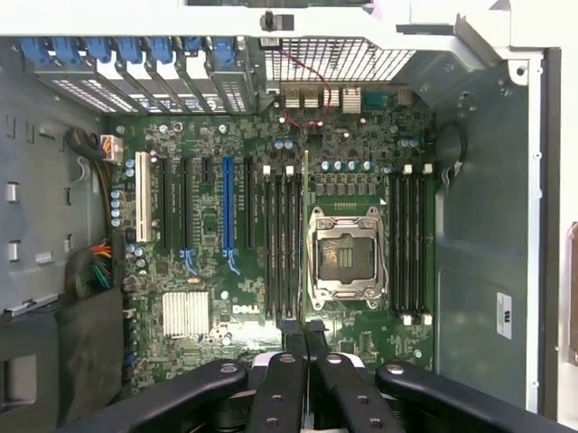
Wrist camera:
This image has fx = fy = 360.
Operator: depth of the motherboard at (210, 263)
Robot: I'd say 0.354 meters.
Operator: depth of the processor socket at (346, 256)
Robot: I'd say 0.355 meters.
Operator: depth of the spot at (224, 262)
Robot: I'd say 0.354 meters.
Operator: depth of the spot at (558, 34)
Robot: I'd say 0.208 meters.
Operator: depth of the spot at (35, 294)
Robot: I'd say 0.249 meters.
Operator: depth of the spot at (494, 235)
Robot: I'd say 0.256 meters.
